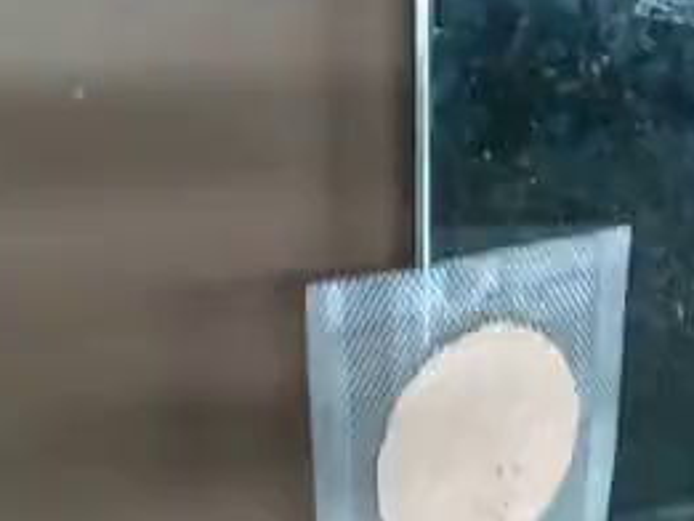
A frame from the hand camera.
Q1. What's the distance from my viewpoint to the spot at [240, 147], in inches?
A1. 11.9

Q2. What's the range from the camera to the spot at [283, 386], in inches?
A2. 12.8

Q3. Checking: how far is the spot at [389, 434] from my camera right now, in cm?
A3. 30.3

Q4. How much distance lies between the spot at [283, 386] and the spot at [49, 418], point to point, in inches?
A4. 2.8

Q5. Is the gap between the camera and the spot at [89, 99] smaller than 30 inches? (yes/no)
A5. yes

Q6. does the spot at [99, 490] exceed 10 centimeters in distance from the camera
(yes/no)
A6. yes

